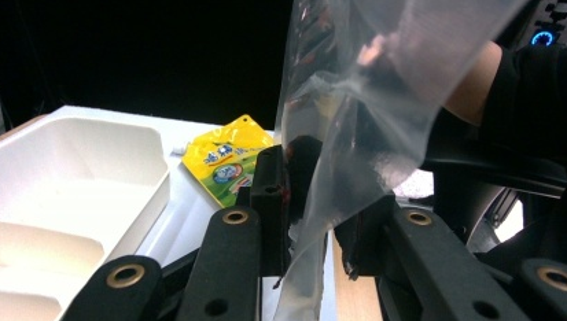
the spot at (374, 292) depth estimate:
30.1cm
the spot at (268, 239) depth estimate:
8.0cm
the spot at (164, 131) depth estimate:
52.3cm
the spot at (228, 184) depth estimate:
38.1cm
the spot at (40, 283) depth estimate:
25.9cm
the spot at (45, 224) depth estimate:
31.8cm
